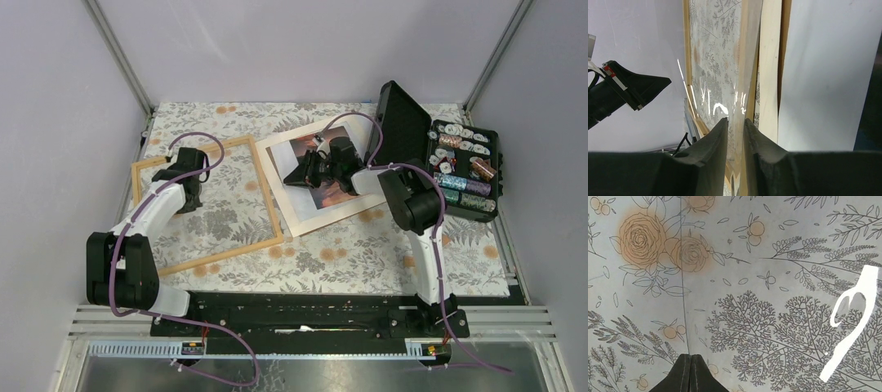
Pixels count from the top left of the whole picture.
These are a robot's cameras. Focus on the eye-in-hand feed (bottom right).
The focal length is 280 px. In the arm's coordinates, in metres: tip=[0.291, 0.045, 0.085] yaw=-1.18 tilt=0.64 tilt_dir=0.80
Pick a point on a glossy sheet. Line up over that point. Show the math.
Glossy sheet: pixel (810, 240)
Going straight down, the gripper lands at: (721, 318)
Error right in the picture: about 0.058 m
Error up in the picture: about 0.059 m
Picture right, in the arm's axes = (cos(yaw), sin(yaw)) = (cos(-1.18), sin(-1.18)) = (0.381, -0.925)
Picture up, in the arm's axes = (-sin(yaw), cos(yaw)) = (0.925, 0.381)
Move = error right * picture right + error up * picture up = 0.058 * (0.381, -0.925) + 0.059 * (0.925, 0.381) = (0.077, -0.031) m
Target = tip + move = (0.291, 0.045) + (0.077, -0.031) = (0.368, 0.014) m
Length of the move = sqrt(0.077^2 + (-0.031)^2) = 0.083 m
Lined up before moving (within 0.02 m)? 0.083 >= 0.02, so no
